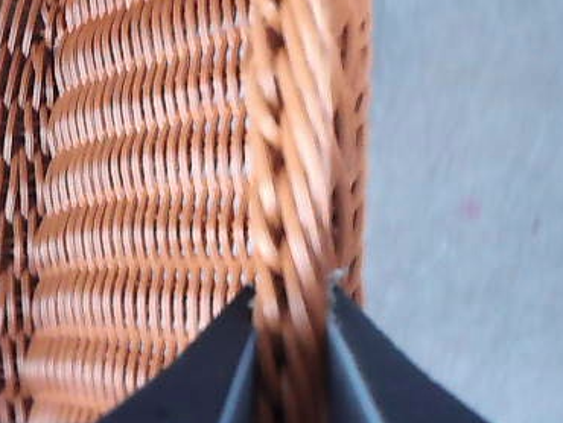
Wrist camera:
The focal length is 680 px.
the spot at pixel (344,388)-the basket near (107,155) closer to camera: spot at pixel (344,388)
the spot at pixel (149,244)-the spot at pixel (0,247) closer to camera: spot at pixel (149,244)
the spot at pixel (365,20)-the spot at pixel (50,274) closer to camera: spot at pixel (365,20)
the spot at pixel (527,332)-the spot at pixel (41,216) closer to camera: spot at pixel (41,216)
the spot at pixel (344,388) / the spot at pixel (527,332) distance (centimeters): 30.4
